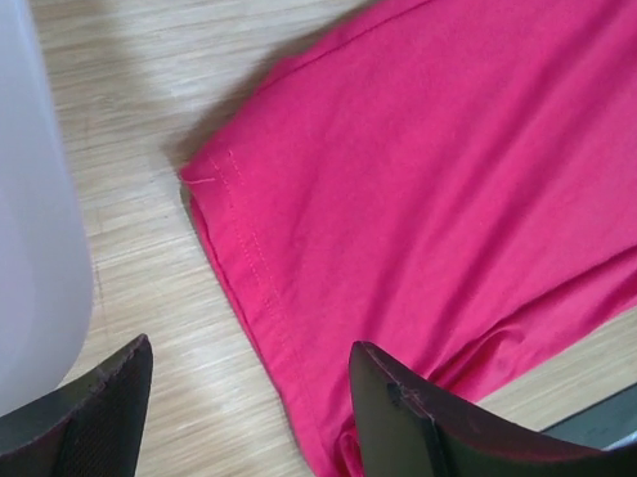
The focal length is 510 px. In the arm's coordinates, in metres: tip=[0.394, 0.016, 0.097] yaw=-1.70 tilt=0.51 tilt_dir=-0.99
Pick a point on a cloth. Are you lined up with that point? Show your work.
Cloth: pixel (442, 188)
Where the gripper would land: (178, 231)
Gap right in the image ≈ 0.140 m
Gap up in the image ≈ 0.000 m
Image right, in the arm's axes = (cos(yaw), sin(yaw)) = (cos(-1.70), sin(-1.70)) = (-0.129, -0.992)
Image up, in the arm's axes = (-sin(yaw), cos(yaw)) = (0.992, -0.129)
Move = gap right * image right + gap up * image up = 0.140 * (-0.129, -0.992) + 0.000 * (0.992, -0.129) = (-0.018, -0.139) m
Target = tip + move = (0.394, 0.016) + (-0.018, -0.139) = (0.376, -0.123) m
Distance to move = sqrt((-0.018)^2 + (-0.139)^2) = 0.140 m
Lined up (within 0.02 m)? 0.140 >= 0.02, so no
